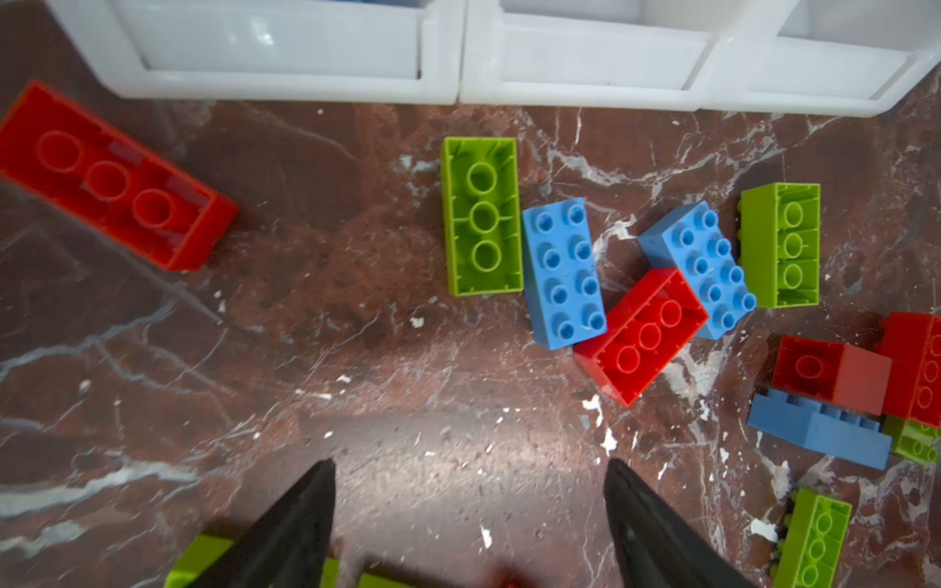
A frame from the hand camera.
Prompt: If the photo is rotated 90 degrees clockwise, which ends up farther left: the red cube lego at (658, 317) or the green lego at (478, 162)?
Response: the red cube lego

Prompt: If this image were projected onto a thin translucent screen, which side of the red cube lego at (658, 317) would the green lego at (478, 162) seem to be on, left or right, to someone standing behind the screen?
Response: right

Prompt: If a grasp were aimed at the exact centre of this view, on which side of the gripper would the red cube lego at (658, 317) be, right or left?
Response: right

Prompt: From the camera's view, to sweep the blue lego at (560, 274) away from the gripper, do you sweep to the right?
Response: yes

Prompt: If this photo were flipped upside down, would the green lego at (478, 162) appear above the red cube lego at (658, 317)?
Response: no

